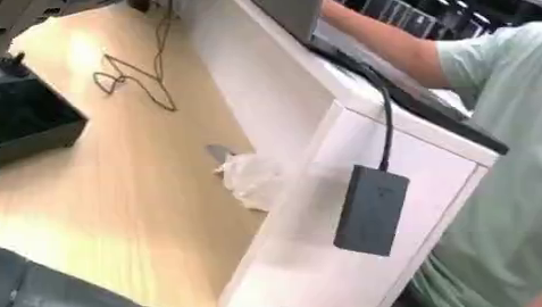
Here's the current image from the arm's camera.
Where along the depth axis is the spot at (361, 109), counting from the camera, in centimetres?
39.9 cm.
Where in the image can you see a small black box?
(369, 210)
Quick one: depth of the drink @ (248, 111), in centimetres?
Not in the image.
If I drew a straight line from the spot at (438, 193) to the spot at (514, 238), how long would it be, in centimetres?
27.1 cm.
